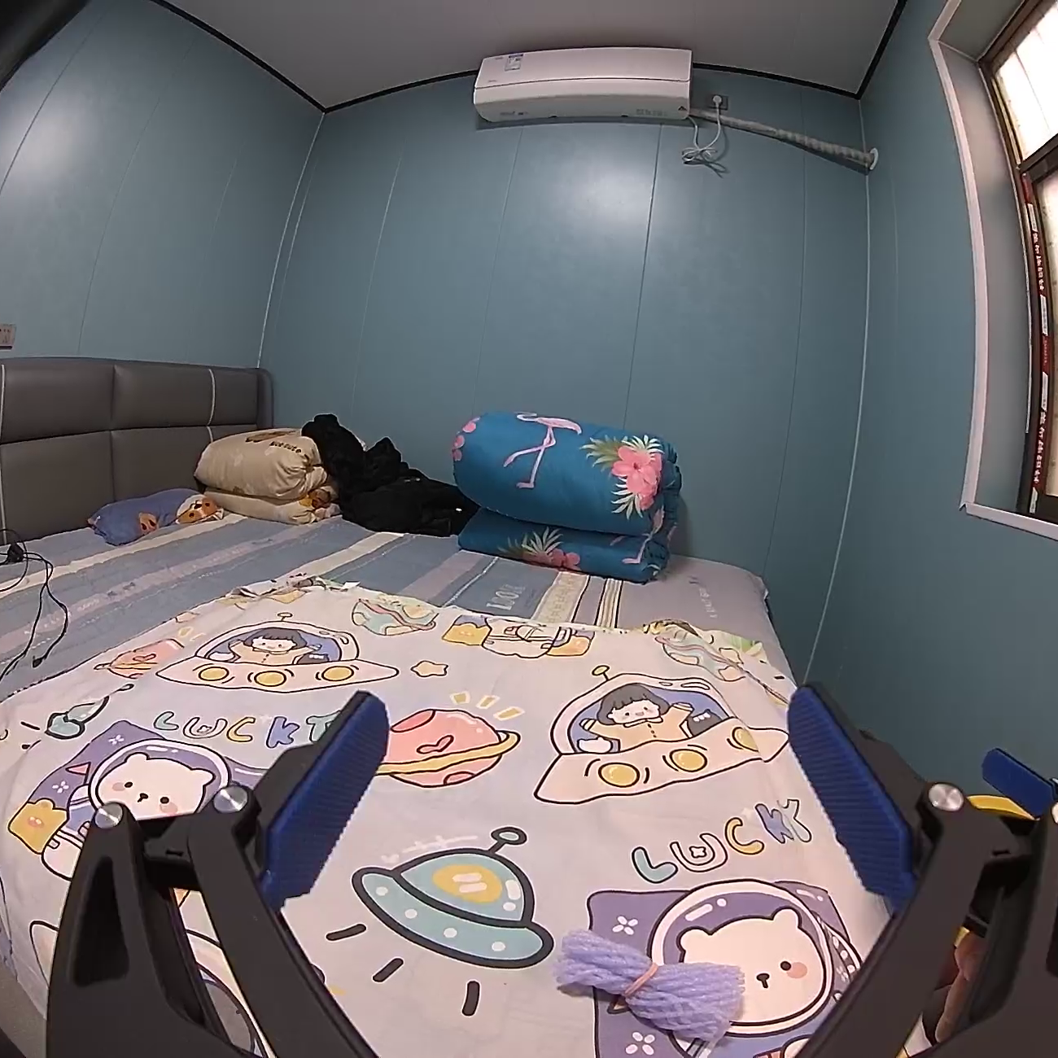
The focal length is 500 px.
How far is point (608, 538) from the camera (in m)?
1.42
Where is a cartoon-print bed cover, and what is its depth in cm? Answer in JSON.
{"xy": [566, 776], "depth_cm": 51.3}
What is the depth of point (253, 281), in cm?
180.5
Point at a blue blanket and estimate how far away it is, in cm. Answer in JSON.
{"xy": [530, 468], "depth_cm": 134.2}
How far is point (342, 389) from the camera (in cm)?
195.7
